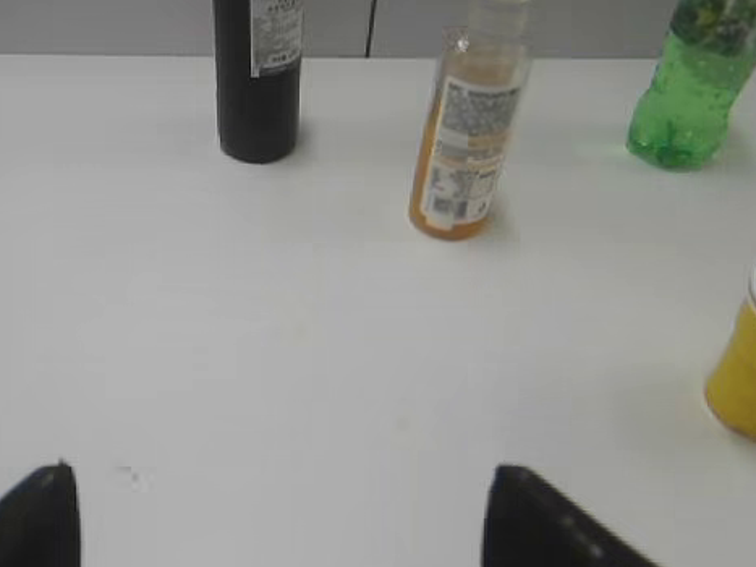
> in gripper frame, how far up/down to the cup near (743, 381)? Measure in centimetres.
down 10.0 centimetres
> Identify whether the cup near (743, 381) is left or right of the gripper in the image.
right
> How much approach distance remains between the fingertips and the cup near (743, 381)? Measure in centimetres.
26.3 centimetres
